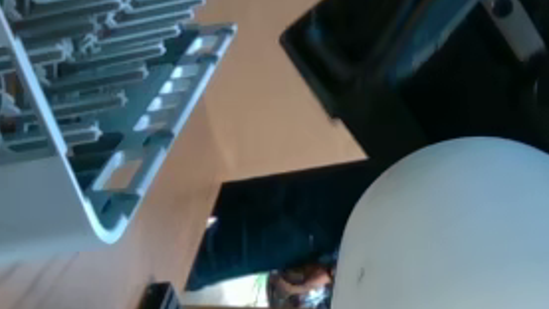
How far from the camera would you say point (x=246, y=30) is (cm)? 89.5
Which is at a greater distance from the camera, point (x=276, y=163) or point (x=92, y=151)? point (x=276, y=163)
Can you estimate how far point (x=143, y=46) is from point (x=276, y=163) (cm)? 41.6
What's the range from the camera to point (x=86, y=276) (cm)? 55.0
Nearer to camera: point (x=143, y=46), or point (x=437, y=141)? point (x=437, y=141)
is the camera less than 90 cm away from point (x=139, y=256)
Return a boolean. True
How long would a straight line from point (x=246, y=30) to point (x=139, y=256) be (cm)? 37.3
